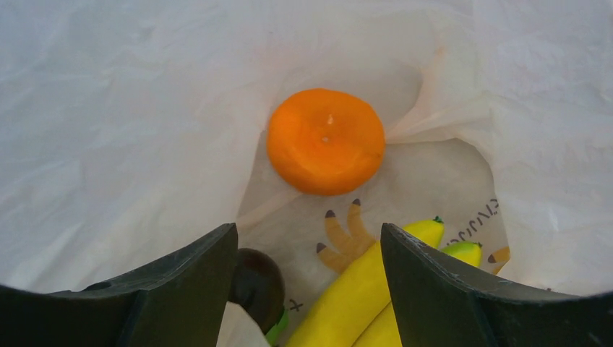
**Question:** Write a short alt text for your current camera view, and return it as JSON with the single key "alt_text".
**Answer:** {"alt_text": "A robot gripper's dark fingers near bananas, a round orange fruit and a dark rounded item amid crumpled whitish material"}

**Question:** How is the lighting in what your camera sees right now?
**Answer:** It is rather dim and soft, with the pale material looking greyish.

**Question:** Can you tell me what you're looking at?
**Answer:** I see a round orange fruit, yellow bananas and a dark rounded item surrounded by crumpled, whitish sheet-like material, with my two dark gripper fingers at the bottom.

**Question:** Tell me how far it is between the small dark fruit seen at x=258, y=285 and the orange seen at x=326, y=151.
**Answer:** 112 millimeters.

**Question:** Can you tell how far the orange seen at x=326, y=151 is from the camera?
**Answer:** 247 millimeters.

